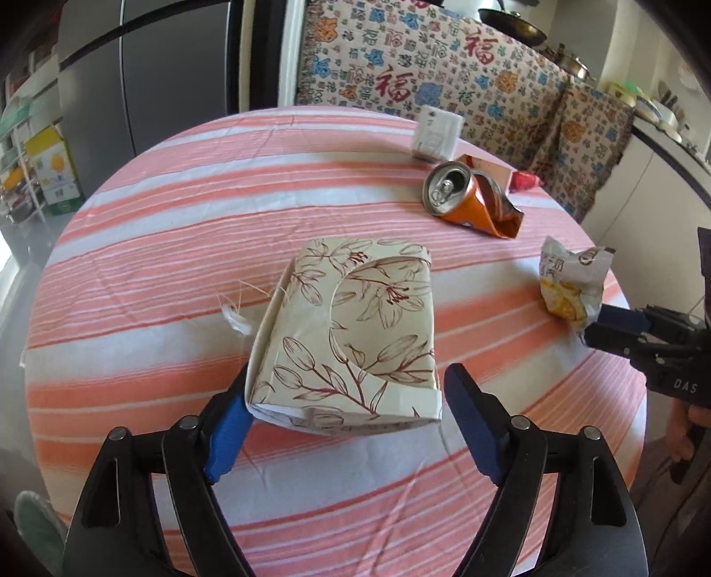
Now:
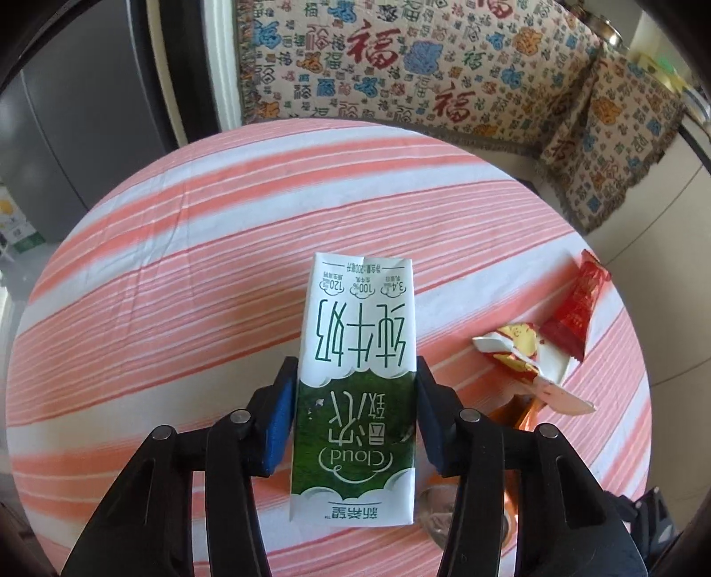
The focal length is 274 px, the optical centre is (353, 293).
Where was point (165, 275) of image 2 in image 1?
[290, 135]
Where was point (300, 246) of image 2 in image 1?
[358, 137]
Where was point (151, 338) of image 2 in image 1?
[283, 146]
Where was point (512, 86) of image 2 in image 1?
[496, 118]
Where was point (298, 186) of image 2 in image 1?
[355, 125]
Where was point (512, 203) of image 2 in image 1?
[470, 152]
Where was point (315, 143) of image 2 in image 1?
[362, 117]
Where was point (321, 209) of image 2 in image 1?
[367, 132]
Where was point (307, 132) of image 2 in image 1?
[357, 113]
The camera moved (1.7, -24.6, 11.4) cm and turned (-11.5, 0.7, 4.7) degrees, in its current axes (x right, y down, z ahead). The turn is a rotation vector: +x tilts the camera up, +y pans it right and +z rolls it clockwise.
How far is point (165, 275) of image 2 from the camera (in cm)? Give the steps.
Same point in image 1: (290, 135)
Lens distortion: too large to triangulate
Estimated depth ≈ 14.7 cm
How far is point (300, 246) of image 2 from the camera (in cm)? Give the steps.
Same point in image 1: (358, 137)
Lens distortion: too large to triangulate
Estimated depth ≈ 17.0 cm
